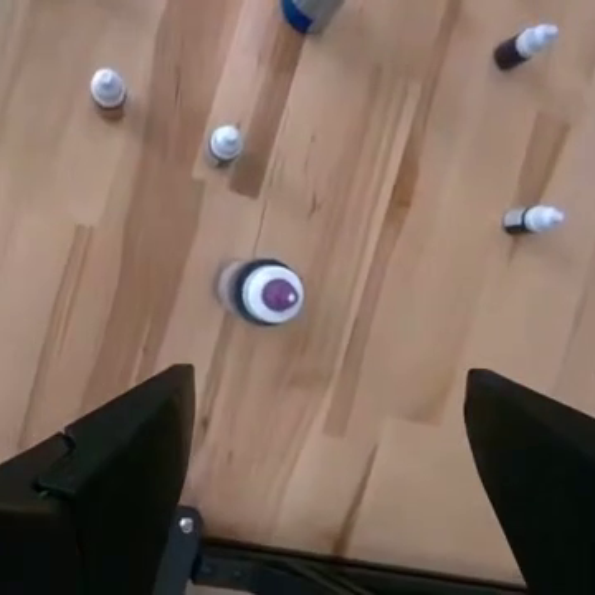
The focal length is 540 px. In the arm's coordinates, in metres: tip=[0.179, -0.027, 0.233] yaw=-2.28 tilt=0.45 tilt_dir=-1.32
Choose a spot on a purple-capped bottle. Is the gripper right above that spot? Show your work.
Purple-capped bottle: pixel (266, 293)
Going straight down, the gripper lands at: (209, 338)
Offset right in the picture ≈ 0.015 m
Offset up in the picture ≈ 0.025 m
Picture right, in the arm's axes = (cos(yaw), sin(yaw)) = (cos(-2.28), sin(-2.28)) = (-0.651, -0.759)
Picture up, in the arm's axes = (-sin(yaw), cos(yaw)) = (0.759, -0.651)
Move = offset right × picture right + offset up × picture up = 0.015 × (-0.651, -0.759) + 0.025 × (0.759, -0.651) = (0.009, -0.028) m
Goal = tip + move = (0.179, -0.027) + (0.009, -0.028) = (0.188, -0.055) m
Distance to move = √(0.009² + (-0.028)²) = 0.029 m
Lined up (within 0.02 m)? 0.029 ≥ 0.02, so no
